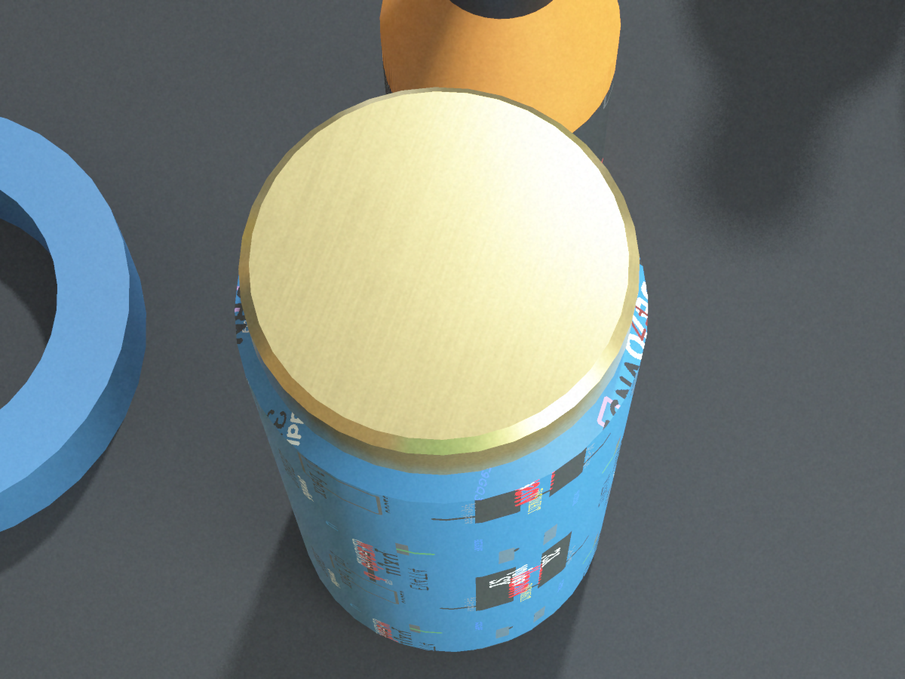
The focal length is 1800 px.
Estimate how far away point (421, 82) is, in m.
0.39
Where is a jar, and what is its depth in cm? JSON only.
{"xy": [443, 357], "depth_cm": 29.8}
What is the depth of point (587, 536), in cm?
38.8
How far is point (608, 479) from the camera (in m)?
0.37
